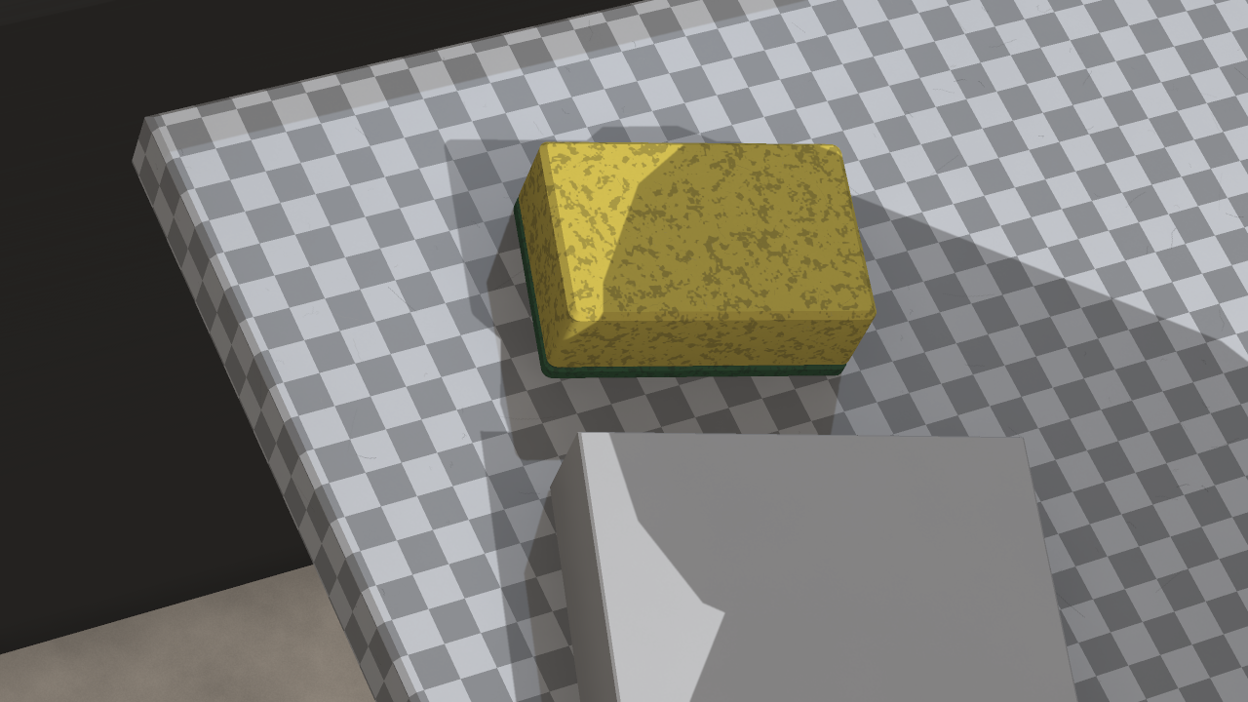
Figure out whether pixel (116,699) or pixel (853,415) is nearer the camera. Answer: pixel (853,415)
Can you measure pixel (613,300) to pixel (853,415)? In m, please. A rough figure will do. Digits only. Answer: 0.1
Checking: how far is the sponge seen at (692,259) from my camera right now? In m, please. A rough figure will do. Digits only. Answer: 1.3
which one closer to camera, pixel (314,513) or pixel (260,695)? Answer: pixel (314,513)
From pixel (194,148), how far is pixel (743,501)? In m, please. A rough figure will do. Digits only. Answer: 0.2
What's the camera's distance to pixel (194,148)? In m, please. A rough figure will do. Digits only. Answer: 1.3
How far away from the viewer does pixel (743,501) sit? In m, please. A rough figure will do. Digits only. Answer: 1.3
